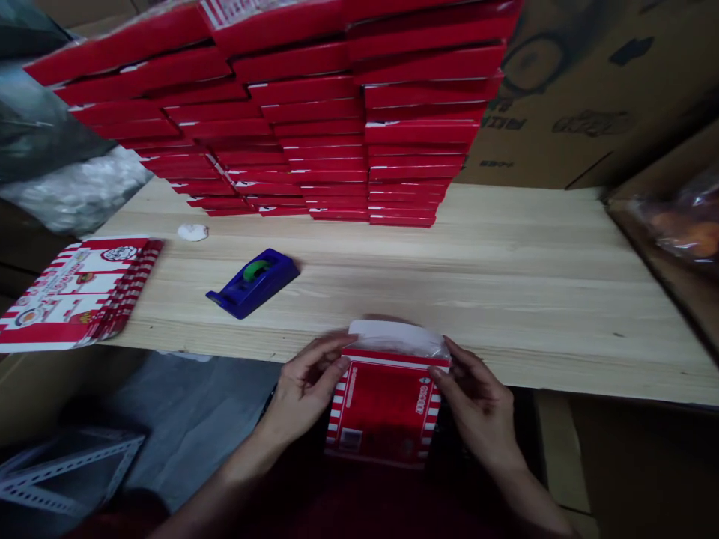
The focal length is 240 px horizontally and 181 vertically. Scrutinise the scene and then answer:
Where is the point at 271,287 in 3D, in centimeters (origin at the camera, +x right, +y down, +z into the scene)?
(-15.1, 4.2, 39.6)

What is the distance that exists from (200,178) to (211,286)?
27.3cm

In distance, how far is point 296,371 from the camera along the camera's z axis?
0.845 ft

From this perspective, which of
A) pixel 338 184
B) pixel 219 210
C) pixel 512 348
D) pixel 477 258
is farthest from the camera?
pixel 219 210

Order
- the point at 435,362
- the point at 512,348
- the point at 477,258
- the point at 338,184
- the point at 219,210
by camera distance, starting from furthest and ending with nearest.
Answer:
the point at 219,210, the point at 477,258, the point at 338,184, the point at 512,348, the point at 435,362

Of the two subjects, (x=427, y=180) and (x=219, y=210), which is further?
(x=219, y=210)

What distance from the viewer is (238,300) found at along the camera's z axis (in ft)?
1.18

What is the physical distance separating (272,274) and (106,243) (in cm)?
36.4

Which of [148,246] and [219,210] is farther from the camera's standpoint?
[219,210]

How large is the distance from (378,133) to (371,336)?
0.33m

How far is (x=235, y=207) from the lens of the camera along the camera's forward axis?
1.718 feet

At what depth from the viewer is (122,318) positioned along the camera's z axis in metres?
0.38

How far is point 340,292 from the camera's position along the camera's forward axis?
1.374 ft

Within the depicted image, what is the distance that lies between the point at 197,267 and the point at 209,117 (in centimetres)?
33.5

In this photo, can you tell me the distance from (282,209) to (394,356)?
1.504 feet

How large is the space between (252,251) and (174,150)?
0.836 ft

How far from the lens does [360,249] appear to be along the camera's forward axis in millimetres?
490

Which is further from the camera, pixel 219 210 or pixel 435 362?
pixel 219 210

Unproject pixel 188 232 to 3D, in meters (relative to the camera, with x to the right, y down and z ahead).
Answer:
(-0.375, -0.107, 0.490)

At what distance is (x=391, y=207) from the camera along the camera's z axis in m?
0.46

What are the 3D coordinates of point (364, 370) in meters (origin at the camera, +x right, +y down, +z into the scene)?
(0.005, 0.164, 0.288)

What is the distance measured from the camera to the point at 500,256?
1.590ft

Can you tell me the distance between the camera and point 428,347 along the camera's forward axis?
300 millimetres
